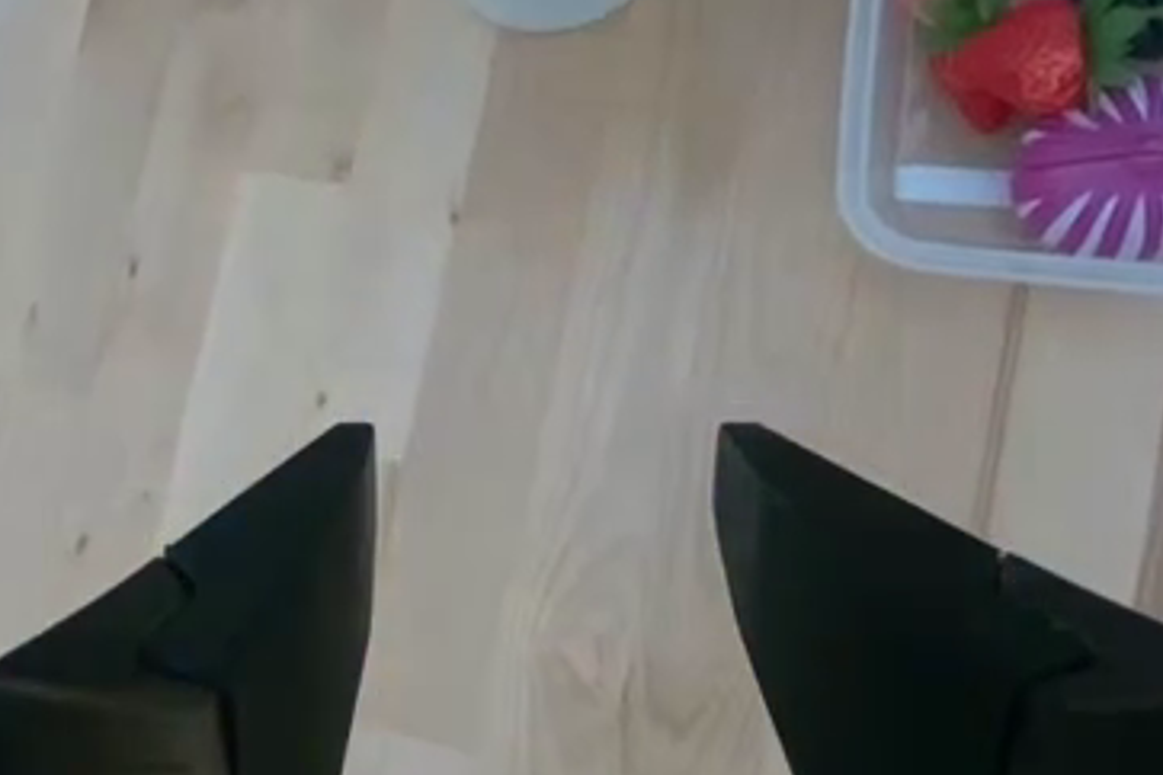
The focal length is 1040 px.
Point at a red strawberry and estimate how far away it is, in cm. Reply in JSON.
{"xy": [1020, 52], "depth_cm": 29.1}
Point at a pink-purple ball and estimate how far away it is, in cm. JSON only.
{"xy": [1122, 171], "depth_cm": 28.7}
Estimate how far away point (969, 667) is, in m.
0.063
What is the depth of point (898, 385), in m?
0.336
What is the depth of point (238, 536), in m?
0.078
